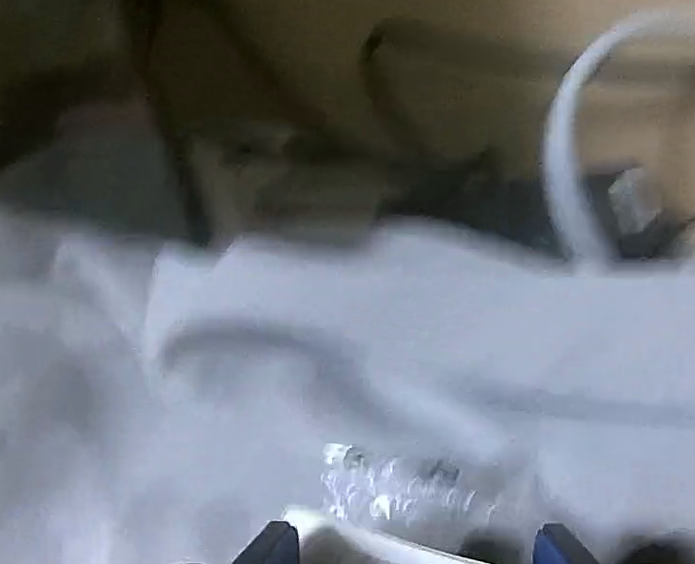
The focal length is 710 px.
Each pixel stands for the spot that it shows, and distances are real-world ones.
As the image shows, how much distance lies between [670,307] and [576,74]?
0.08 metres

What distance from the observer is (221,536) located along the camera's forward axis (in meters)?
0.23

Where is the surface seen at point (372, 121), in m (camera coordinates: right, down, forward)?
(0.011, -0.079, 0.342)

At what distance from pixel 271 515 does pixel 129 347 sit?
0.10 m

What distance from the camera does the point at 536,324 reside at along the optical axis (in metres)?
0.19

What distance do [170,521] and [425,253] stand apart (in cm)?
12.9

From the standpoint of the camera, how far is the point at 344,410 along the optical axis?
0.24 metres

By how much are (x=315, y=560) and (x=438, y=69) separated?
22.6cm

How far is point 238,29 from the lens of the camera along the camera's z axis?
34.5cm

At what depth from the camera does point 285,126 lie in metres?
0.38

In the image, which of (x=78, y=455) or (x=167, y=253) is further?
(x=78, y=455)

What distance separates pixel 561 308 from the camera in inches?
7.50

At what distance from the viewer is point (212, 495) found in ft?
0.79

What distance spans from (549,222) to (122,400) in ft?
0.61

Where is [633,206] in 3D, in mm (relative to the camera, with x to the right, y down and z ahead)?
(109, -31, 258)

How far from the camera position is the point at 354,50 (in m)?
0.32

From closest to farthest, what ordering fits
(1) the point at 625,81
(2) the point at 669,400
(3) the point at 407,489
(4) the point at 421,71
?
1. (2) the point at 669,400
2. (3) the point at 407,489
3. (1) the point at 625,81
4. (4) the point at 421,71

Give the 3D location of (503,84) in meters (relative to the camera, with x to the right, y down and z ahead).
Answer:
(0.063, -0.085, 0.286)

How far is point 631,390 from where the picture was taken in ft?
0.62

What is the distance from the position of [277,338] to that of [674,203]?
0.570ft

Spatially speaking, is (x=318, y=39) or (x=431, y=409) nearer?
(x=431, y=409)

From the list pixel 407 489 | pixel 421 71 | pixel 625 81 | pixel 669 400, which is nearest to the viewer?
pixel 669 400
